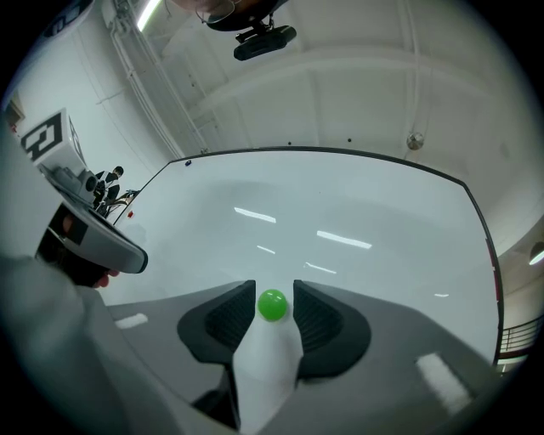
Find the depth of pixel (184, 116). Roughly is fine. Roughly 166 cm.
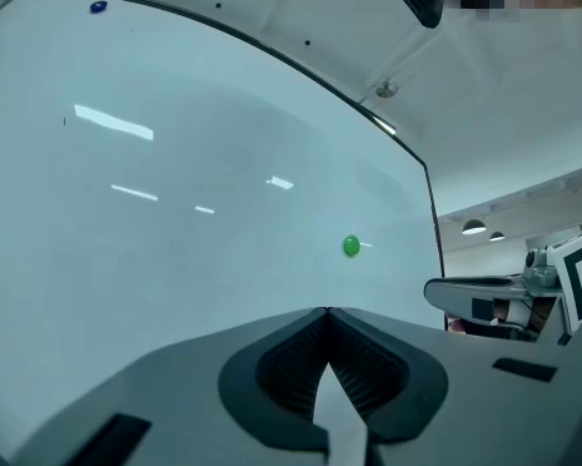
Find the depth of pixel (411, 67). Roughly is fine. Roughly 109 cm.
